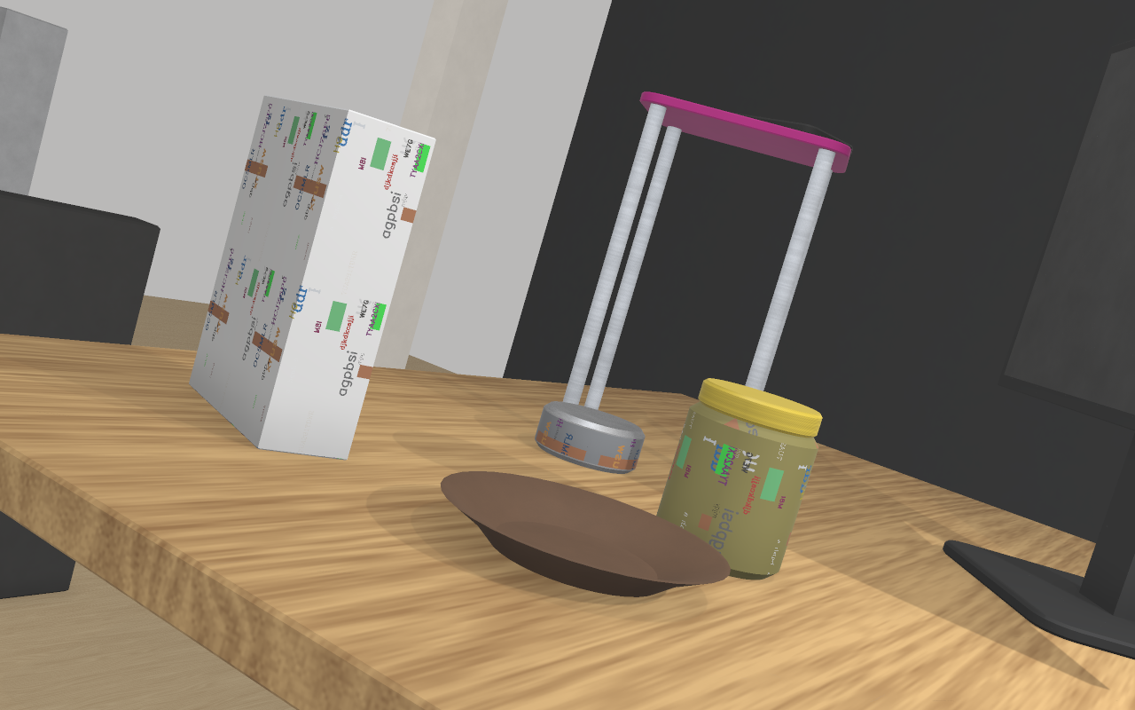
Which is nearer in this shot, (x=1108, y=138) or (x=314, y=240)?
(x=314, y=240)

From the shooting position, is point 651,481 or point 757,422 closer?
point 757,422

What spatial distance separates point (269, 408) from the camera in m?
0.636

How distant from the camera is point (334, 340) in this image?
0.648 m

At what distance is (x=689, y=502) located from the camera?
66.8cm

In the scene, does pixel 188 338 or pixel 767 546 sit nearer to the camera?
pixel 767 546

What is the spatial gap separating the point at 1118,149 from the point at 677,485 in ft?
2.027

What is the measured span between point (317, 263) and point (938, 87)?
3.647 m

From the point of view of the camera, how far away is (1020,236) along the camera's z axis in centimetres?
349.9

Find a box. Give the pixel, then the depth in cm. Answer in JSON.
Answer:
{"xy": [309, 274], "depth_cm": 63.0}

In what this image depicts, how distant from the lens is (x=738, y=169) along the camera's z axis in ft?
15.283

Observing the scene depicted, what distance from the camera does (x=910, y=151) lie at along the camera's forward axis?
12.873 ft

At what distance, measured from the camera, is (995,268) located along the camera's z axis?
11.652ft

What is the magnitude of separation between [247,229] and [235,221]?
0.026m

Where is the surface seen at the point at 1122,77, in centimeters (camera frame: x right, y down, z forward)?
(52.4, -26.2, 105.8)

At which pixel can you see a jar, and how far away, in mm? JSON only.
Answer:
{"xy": [741, 474], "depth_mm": 655}

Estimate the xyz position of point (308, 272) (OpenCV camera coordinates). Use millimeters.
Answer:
(-146, -47, 629)

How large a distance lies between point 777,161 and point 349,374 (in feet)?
13.159

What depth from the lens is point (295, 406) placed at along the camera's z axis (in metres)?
0.645
